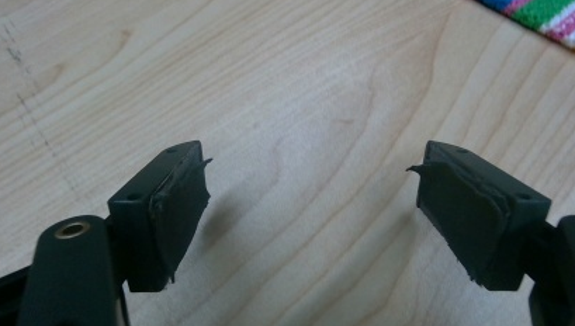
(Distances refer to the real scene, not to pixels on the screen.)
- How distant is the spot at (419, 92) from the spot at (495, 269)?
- 8.3 centimeters
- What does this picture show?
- Two black gripper fingers are held apart over a light wood-grain surface, with a bit of colorful striped material in the top right corner.
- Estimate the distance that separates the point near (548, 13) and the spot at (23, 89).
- 24.4 centimeters
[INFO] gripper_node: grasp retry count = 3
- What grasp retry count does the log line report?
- 3 retries
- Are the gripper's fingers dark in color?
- Yes, the gripper's fingers are black.
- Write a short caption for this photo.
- Open gripper above a wooden surface
